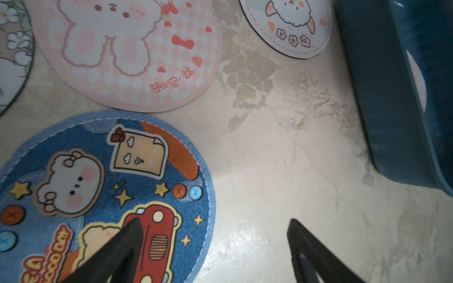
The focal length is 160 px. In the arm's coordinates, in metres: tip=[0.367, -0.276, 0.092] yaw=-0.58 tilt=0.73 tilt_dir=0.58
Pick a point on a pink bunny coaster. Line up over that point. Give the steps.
Pink bunny coaster: at (136, 53)
Where the gripper would land: (196, 204)
Error right in the picture: about -0.065 m
Error up in the picture: about 0.138 m
Picture right, in the arm's axes = (cos(yaw), sin(yaw)) = (cos(-0.58), sin(-0.58)) = (0.836, -0.548)
Picture up, in the arm's axes = (-sin(yaw), cos(yaw)) = (0.548, 0.836)
Move = error right * picture right + error up * picture up = -0.065 * (0.836, -0.548) + 0.138 * (0.548, 0.836) = (0.021, 0.151) m
New position = tip + move = (0.367, -0.276) + (0.021, 0.151) = (0.388, -0.125) m
Length of the move = sqrt(0.021^2 + 0.151^2) = 0.152 m
Lined up already (within 0.02 m)? 0.152 >= 0.02, so no
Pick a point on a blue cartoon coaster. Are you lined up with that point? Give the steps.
Blue cartoon coaster: at (111, 168)
Where the gripper would land: (196, 204)
Error right in the picture: about -0.077 m
Error up in the picture: about 0.033 m
Picture right, in the arm's axes = (cos(yaw), sin(yaw)) = (cos(-0.58), sin(-0.58)) = (0.836, -0.548)
Picture up, in the arm's axes = (-sin(yaw), cos(yaw)) = (0.548, 0.836)
Move = error right * picture right + error up * picture up = -0.077 * (0.836, -0.548) + 0.033 * (0.548, 0.836) = (-0.046, 0.070) m
New position = tip + move = (0.367, -0.276) + (-0.046, 0.070) = (0.321, -0.206) m
Length of the move = sqrt((-0.046)^2 + 0.070^2) = 0.084 m
Lined up (within 0.02 m)? 0.084 >= 0.02, so no
